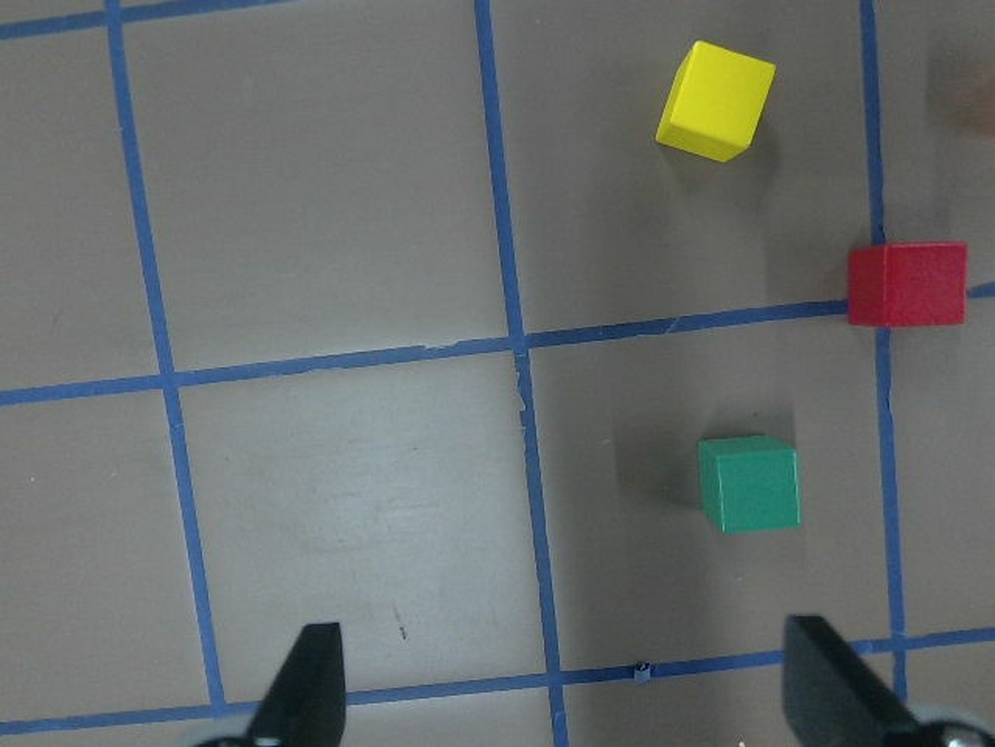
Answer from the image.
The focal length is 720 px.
Input: To get the tool pointing straight at the yellow block at pixel (x=720, y=86), which way do I go and by how much?
(1) 4.4 in to the right, then 7.6 in up
(2) 4.4 in to the left, then 7.6 in up
(3) 4.4 in to the left, then 7.6 in down
(4) 4.4 in to the right, then 7.6 in down
Output: 1
Input: I need to know whether the green block at pixel (x=748, y=473) is less than 20 in from the hand's fingertips.
(1) No
(2) Yes
Output: 2
Input: Along the approach vector, what's the offset from the TCP to the yellow block at pixel (x=720, y=86)?
(1) 10.9 in
(2) 29.5 in
(3) 17.9 in
Output: 1
